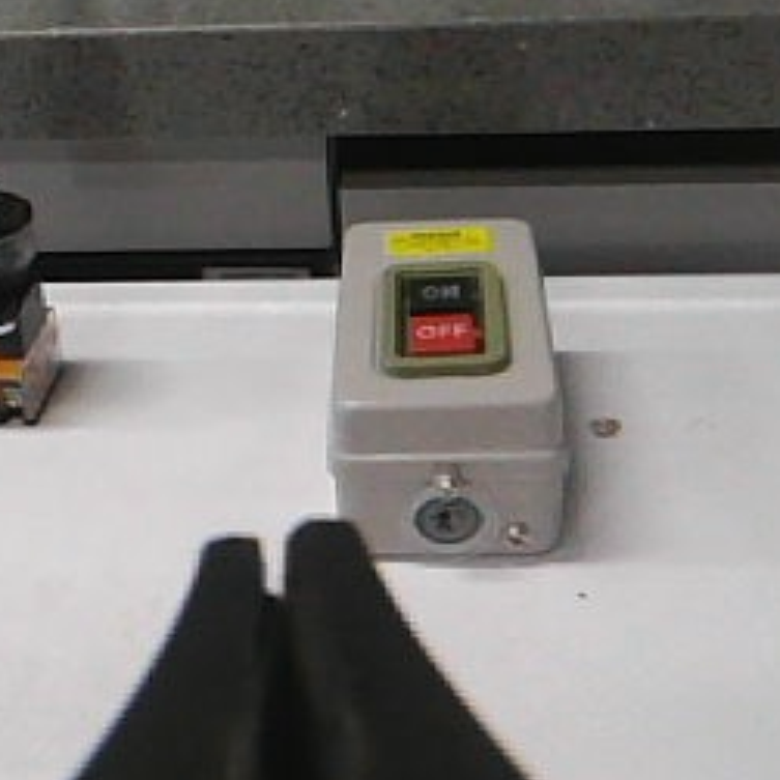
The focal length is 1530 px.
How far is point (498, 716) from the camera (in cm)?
34.8
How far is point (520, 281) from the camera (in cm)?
42.4
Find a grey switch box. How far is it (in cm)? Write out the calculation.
Position in the image: (452, 458)
Opposite edges: (334, 388), (557, 388)
Size in the image = 557 - 334 = 223 px
Physical size: about 5.5 cm
Distance = focal length * physical size / size in the image = 1530 * 5.5 / 223 = 37.7 cm
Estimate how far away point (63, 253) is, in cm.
55.3
